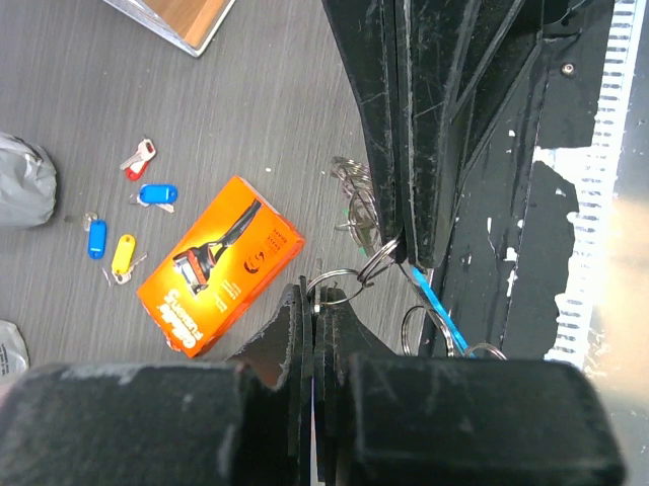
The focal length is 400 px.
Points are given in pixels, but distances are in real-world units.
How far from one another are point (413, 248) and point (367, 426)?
0.247ft

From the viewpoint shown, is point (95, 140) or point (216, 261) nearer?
point (216, 261)

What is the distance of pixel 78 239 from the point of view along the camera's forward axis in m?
0.489

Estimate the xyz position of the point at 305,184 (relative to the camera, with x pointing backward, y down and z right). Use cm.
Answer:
(-42.0, -6.4, -2.1)

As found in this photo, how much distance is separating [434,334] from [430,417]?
37.0cm

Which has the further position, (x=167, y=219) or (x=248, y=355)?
(x=167, y=219)

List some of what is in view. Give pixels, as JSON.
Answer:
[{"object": "small wire split ring", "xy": [343, 272]}, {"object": "light-blue keyring", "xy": [437, 307]}, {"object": "grey keys", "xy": [356, 209]}]

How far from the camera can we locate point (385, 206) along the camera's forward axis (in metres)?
0.103

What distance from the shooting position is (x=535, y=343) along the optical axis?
0.356 meters

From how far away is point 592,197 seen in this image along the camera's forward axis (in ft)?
1.152

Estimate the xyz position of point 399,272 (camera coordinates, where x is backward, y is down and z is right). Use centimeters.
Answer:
(-39.1, 2.7, 7.2)

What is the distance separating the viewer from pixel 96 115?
49.2cm

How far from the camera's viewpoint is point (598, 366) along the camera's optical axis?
0.343 m

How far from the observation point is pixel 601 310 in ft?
1.132

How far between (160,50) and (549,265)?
0.487m

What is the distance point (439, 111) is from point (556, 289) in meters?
0.331

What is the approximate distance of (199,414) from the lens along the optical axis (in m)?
0.032

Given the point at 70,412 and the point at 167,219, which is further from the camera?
the point at 167,219
